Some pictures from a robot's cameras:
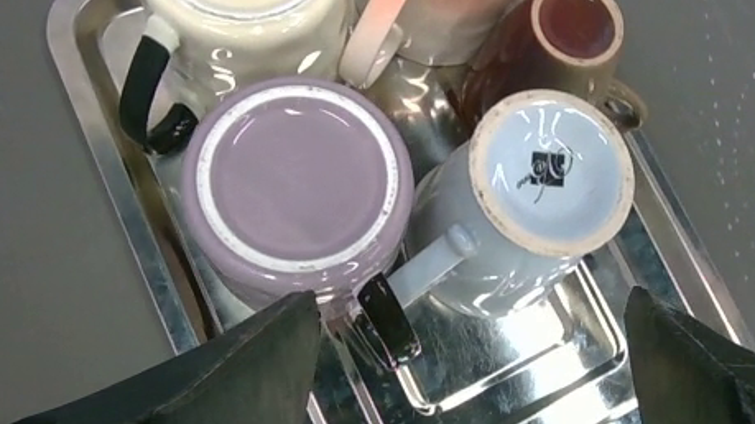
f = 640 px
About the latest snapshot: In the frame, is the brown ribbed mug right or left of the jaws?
Right.

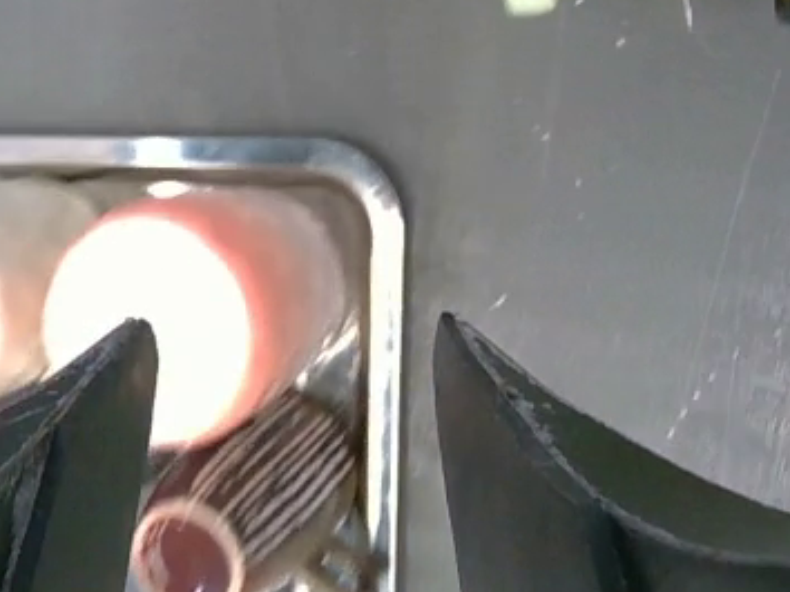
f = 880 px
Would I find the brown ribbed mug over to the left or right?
Left.

